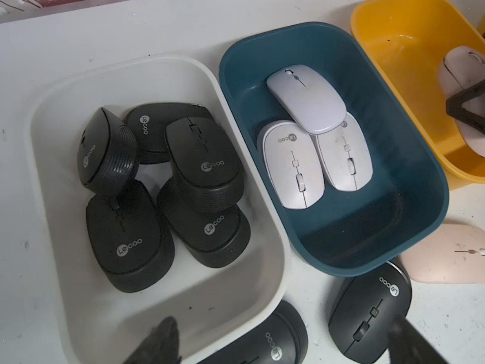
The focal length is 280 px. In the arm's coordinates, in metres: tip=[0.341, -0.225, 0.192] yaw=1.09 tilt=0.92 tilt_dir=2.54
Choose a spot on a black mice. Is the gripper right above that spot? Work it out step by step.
Black mice: at (130, 238)
Spot straight below the gripper: (258, 318)
Error right in the image ~ -0.109 m
Error up in the image ~ 0.057 m
Image right, in the arm's axes = (cos(yaw), sin(yaw)) = (cos(1.09), sin(1.09)) = (0.462, 0.887)
Image up, in the arm's axes = (-sin(yaw), cos(yaw)) = (-0.887, 0.462)
Move = error right * image right + error up * image up = -0.109 * (0.462, 0.887) + 0.057 * (-0.887, 0.462) = (-0.101, -0.070) m
Target = tip + move = (0.341, -0.225) + (-0.101, -0.070) = (0.240, -0.295) m
Distance to move = sqrt((-0.101)**2 + (-0.070)**2) = 0.123 m
Lined up (within 0.02 m)? 0.123 >= 0.02, so no
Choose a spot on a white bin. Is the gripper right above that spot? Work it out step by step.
White bin: at (36, 153)
Spot straight below the gripper: (258, 318)
Error right in the image ~ -0.182 m
Error up in the image ~ 0.111 m
Image right, in the arm's axes = (cos(yaw), sin(yaw)) = (cos(1.09), sin(1.09)) = (0.462, 0.887)
Image up, in the arm's axes = (-sin(yaw), cos(yaw)) = (-0.887, 0.462)
Move = error right * image right + error up * image up = -0.182 * (0.462, 0.887) + 0.111 * (-0.887, 0.462) = (-0.183, -0.110) m
Target = tip + move = (0.341, -0.225) + (-0.183, -0.110) = (0.158, -0.335) m
Distance to move = sqrt((-0.183)**2 + (-0.110)**2) = 0.214 m
Lined up (within 0.02 m)? 0.214 >= 0.02, so no
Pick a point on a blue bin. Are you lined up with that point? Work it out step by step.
Blue bin: at (439, 187)
Spot straight below the gripper: (258, 318)
Error right in the image ~ 0.171 m
Error up in the image ~ 0.105 m
Image right, in the arm's axes = (cos(yaw), sin(yaw)) = (cos(1.09), sin(1.09)) = (0.462, 0.887)
Image up, in the arm's axes = (-sin(yaw), cos(yaw)) = (-0.887, 0.462)
Move = error right * image right + error up * image up = 0.171 * (0.462, 0.887) + 0.105 * (-0.887, 0.462) = (-0.014, 0.200) m
Target = tip + move = (0.341, -0.225) + (-0.014, 0.200) = (0.327, -0.025) m
Distance to move = sqrt((-0.014)**2 + 0.200**2) = 0.200 m
Lined up (within 0.02 m)? 0.200 >= 0.02, so no
